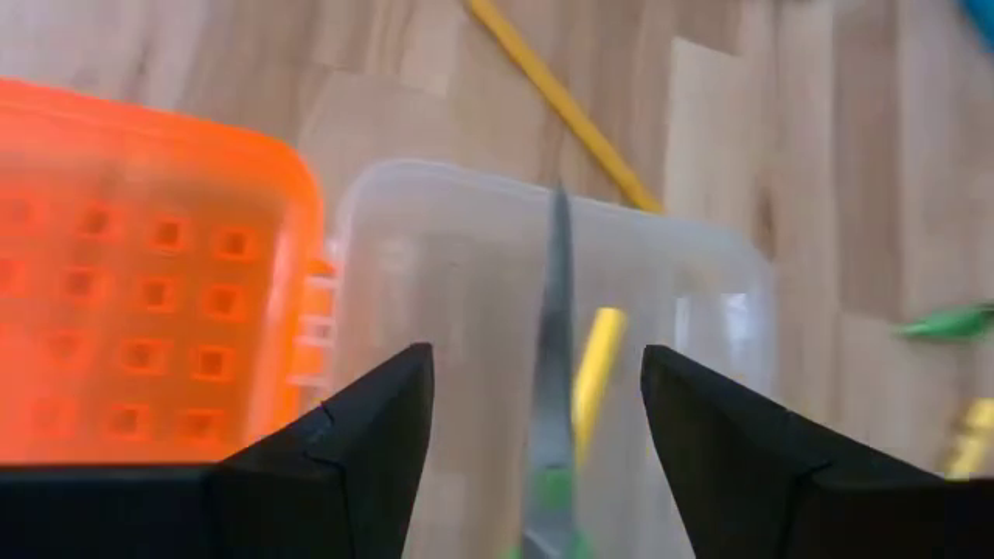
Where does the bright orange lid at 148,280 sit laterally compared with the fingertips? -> left: 10.5 cm
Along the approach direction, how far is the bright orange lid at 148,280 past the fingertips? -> 2.9 cm
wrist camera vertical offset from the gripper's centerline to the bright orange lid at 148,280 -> up: 1.1 cm
